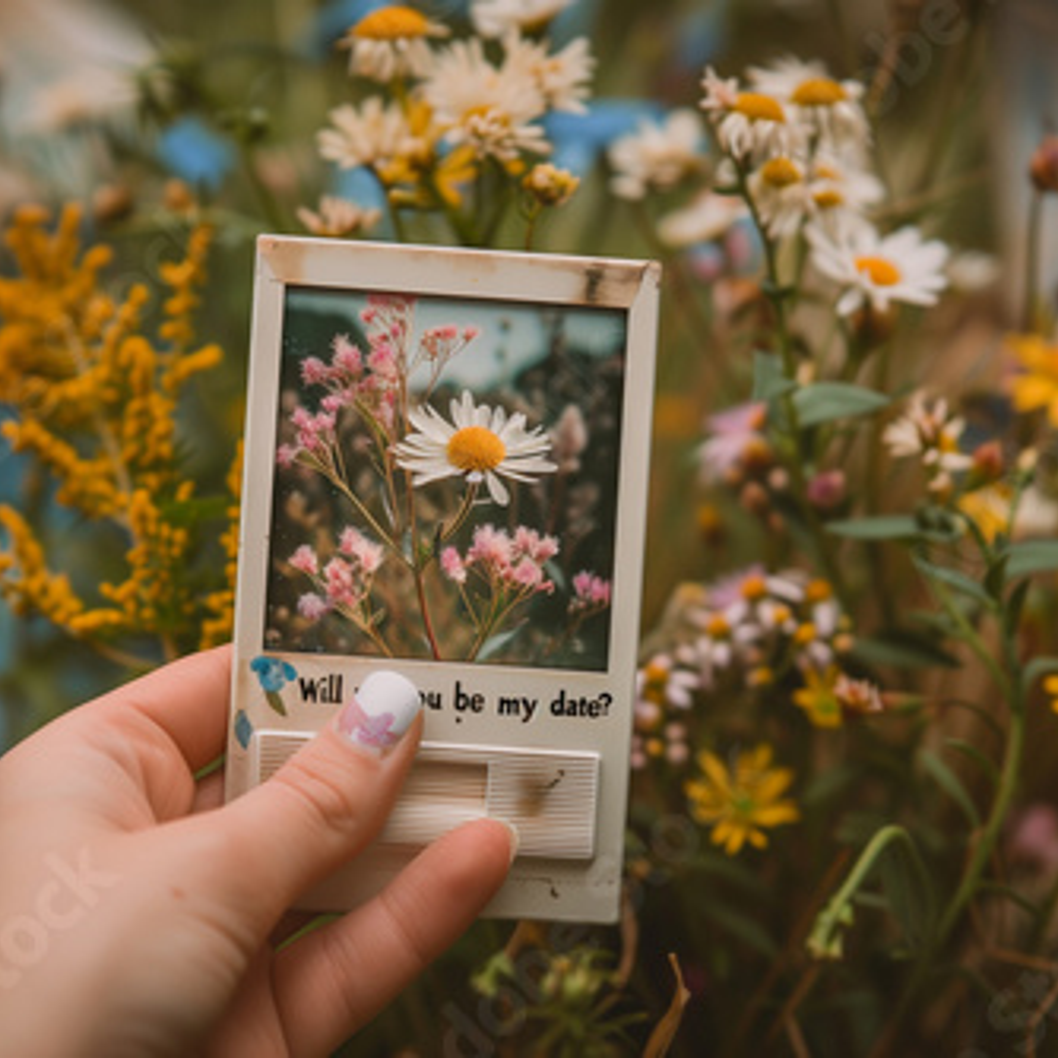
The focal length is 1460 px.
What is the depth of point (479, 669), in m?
0.26
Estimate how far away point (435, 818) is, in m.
0.26
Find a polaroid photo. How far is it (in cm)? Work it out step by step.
Pixel: (454, 540)
Edges: (422, 248), (492, 913)
Size in the image = sqrt((492 - 422)^2 + (913 - 248)^2) = 669 px
Actual size: about 12.0 cm
Depth = focal length * actual size / size in the image = 1460 * 12.0 / 669 = 26.2 cm
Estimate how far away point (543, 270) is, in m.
0.26
